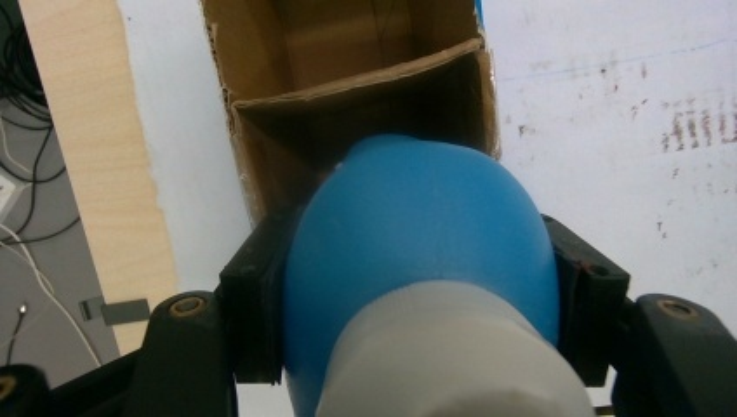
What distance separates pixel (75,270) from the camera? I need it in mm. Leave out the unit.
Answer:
1067
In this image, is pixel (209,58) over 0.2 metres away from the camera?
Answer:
yes
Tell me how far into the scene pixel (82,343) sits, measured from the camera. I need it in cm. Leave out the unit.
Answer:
110.6
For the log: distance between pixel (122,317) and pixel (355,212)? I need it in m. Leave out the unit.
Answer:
0.381
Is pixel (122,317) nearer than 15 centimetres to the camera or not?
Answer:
no
